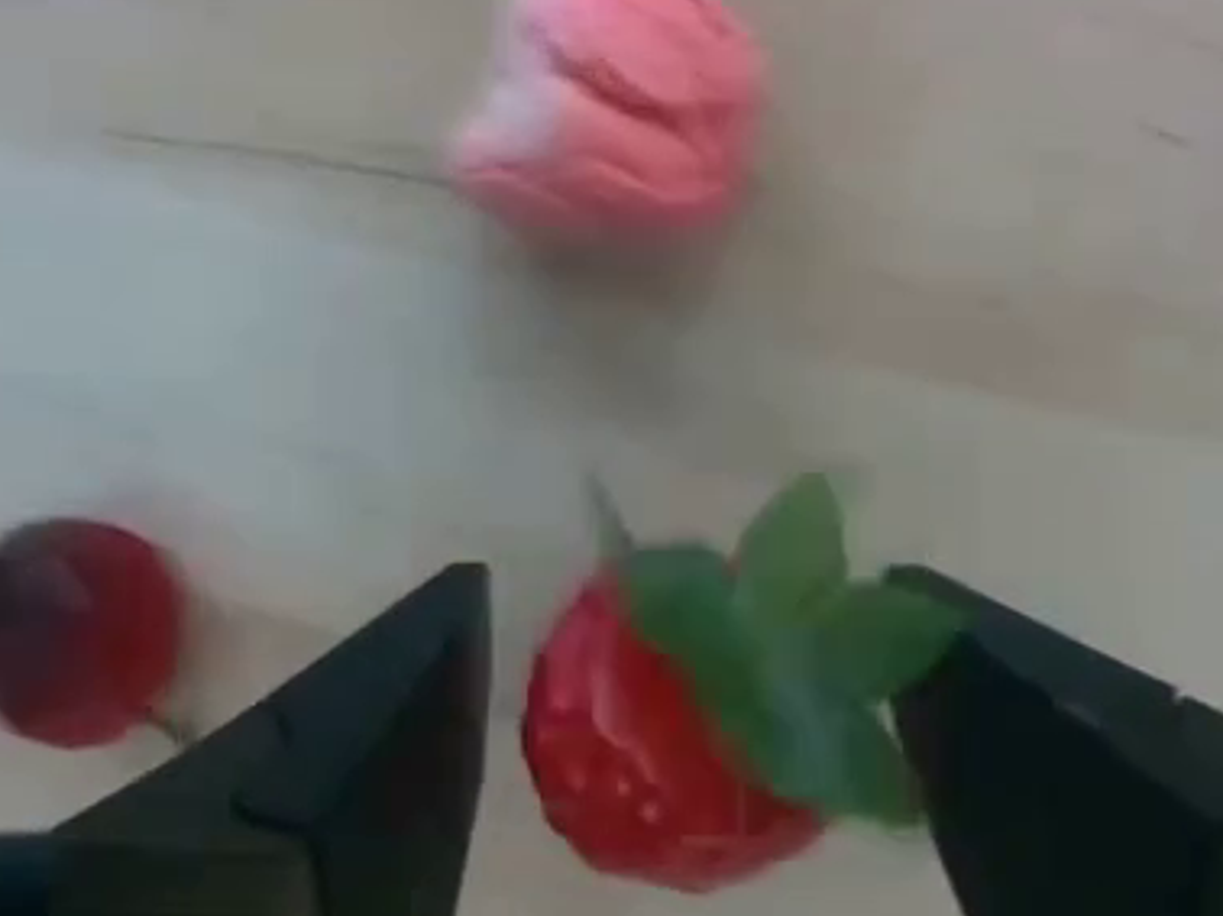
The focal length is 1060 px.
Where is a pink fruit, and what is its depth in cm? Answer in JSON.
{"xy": [613, 79], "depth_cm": 8.2}
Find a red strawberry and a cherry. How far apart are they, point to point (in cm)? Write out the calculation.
Red strawberry: pixel (651, 742), depth ≈ 9.2 cm
Cherry: pixel (69, 629), depth ≈ 10.5 cm
Difference across the image ≈ 5.8 cm
Depth difference = 10.5 − 9.2 = 1.3 cm
Distance = √(difference across the image² + depth difference²) = √(5.8² + 1.3²) = 5.9 cm
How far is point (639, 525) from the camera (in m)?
0.112
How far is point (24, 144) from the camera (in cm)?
10.8
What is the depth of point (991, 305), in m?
0.102
